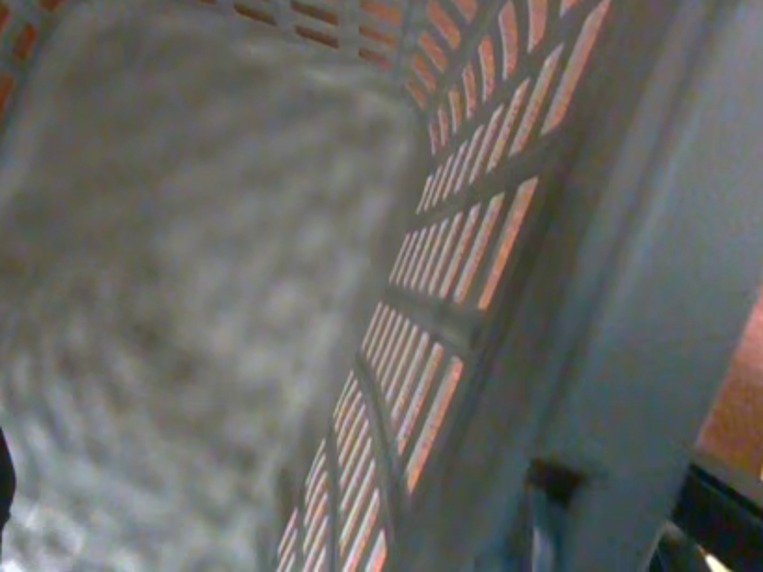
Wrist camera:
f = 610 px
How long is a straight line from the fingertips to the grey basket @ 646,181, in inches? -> Looks like 2.4 inches.
